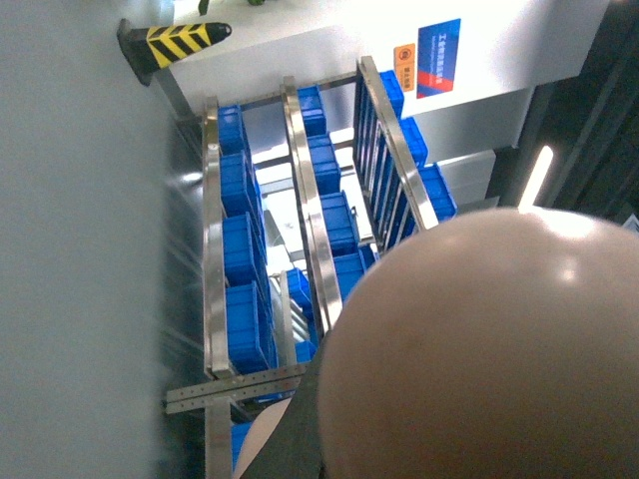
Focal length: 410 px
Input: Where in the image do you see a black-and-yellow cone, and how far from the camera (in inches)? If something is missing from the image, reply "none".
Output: (171, 45), 97.8 inches
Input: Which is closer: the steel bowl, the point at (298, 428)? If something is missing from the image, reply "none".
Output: none
